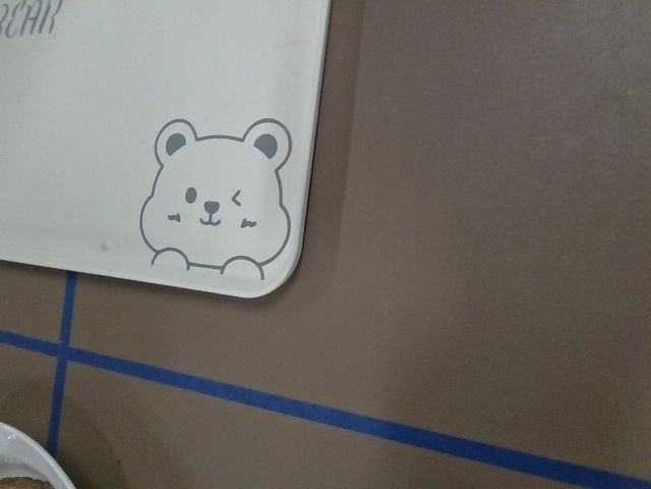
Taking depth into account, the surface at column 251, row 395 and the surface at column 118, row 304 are 12.2 centimeters apart.
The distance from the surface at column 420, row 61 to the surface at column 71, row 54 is 27.7 centimeters.
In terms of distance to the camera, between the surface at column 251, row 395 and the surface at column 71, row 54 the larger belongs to the surface at column 71, row 54.
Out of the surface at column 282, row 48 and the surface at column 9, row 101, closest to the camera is the surface at column 282, row 48.
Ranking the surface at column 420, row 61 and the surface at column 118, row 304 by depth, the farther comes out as the surface at column 118, row 304.
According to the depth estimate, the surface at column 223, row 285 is 30.2 centimeters from the camera.
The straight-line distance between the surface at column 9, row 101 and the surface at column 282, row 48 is 25.4 centimeters.
